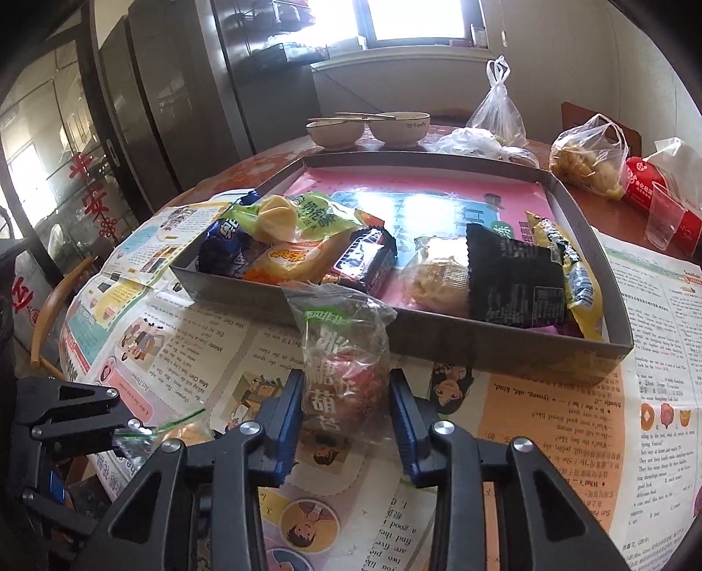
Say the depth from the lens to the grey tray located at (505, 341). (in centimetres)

Maybe 10.1 centimetres.

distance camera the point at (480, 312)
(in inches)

That's 4.3 inches.

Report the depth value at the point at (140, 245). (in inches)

That's 12.9 inches.

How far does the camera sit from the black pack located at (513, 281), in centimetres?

Roughly 10.1 centimetres from the viewpoint.

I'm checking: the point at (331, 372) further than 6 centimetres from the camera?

Yes

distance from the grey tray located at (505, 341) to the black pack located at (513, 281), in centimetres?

Around 2.6 centimetres.

